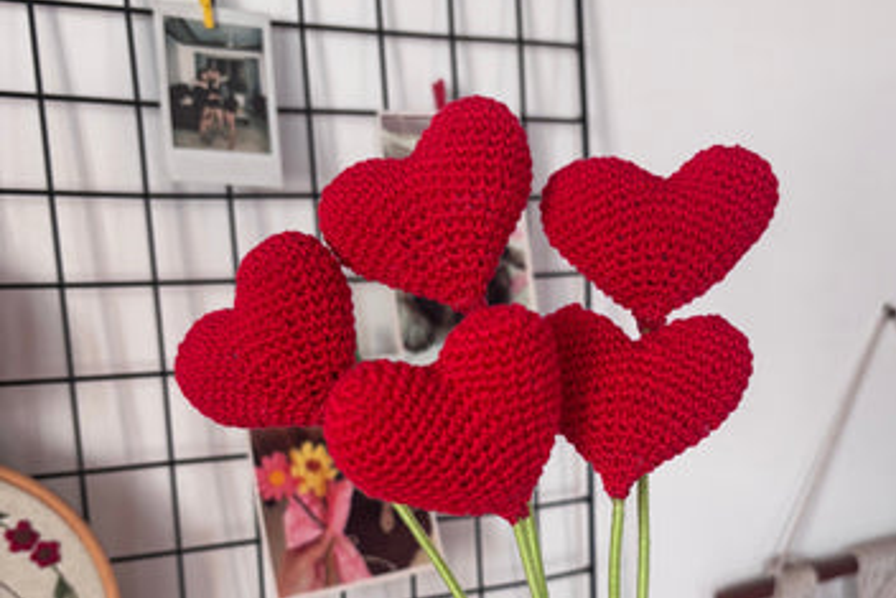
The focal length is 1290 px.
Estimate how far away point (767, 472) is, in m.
0.837
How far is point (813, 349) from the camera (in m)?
0.843
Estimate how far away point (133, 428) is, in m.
0.644
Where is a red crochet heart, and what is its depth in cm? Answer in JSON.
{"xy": [658, 225], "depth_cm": 42.9}
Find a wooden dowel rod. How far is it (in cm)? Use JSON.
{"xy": [838, 566], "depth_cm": 84.7}
